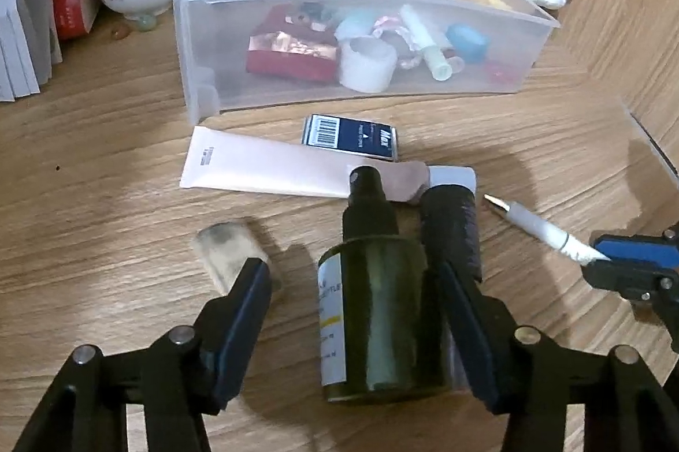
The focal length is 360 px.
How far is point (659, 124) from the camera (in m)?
0.28
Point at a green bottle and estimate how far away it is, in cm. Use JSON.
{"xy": [379, 325], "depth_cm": 9.7}
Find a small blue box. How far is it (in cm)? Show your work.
Position in the image: (331, 133)
Opposite edges: (304, 126), (396, 144)
Size in the image = sqrt((396 - 304)**2 + (144 - 126)**2) = 94 px
Real size ~ 5.2 cm
Depth = focal length * real size / size in the image = 360 * 5.2 / 94 = 19.9 cm
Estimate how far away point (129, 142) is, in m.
0.17
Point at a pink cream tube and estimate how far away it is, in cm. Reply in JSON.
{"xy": [219, 161], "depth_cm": 16.4}
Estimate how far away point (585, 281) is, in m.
0.16
